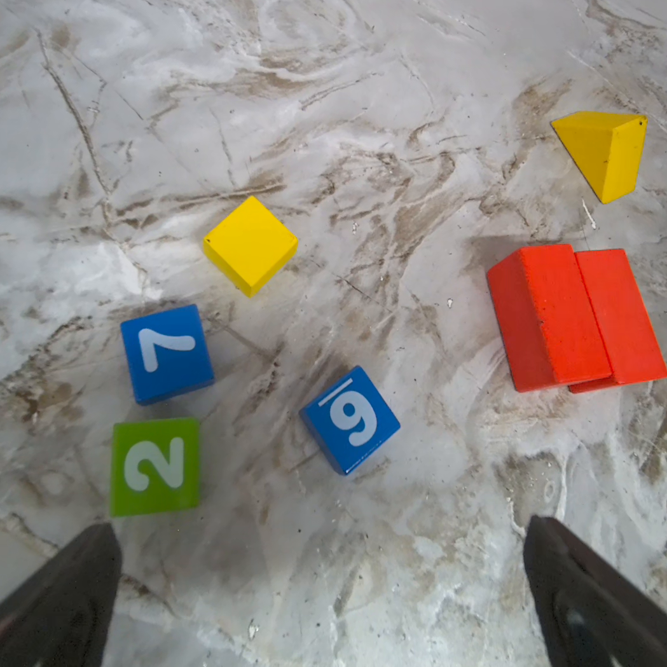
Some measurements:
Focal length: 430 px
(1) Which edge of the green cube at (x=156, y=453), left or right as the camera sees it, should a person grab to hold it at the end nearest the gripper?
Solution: right
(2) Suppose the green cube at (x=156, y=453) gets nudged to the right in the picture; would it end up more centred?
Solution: yes
